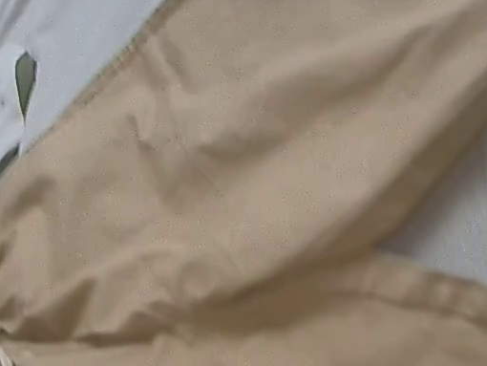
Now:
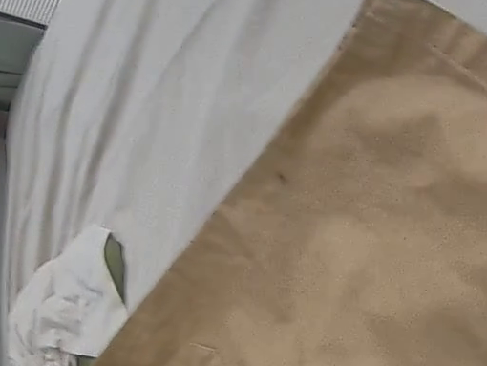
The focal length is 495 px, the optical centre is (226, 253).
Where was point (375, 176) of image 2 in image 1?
out of view
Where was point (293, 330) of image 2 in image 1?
[182, 108]
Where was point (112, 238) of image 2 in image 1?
[27, 56]
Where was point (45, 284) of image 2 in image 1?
out of view
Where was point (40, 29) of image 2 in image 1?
out of view
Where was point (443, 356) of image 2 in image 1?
[314, 105]
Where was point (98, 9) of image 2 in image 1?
out of view
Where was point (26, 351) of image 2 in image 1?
out of view
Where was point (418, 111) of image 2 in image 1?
out of view
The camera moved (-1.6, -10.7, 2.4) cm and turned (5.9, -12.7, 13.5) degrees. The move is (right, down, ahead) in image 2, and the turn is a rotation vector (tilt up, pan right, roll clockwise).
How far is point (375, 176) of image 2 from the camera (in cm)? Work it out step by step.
In image 1: out of view, so can't triangulate
Depth ≈ 25.8 cm
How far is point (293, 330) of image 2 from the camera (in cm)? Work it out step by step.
In image 1: (182, 108)
Lens distortion: small
Corrected for the turn = (182, 108) rotated by (-5.9, 12.7, -13.5) degrees = (265, 163)
Parallax in y = 163 - 330 = -167 px
Pixels from centre = 163 - 253 = -90 px
Depth = (focal length · move down - pixels from centre · move ahead) / parallax = (495 · (-10.7) - (-90) · 2.4) / (-167) = (-5296.5 - (-216)) / (-167) = -5080.5 / (-167) = 30.4 cm
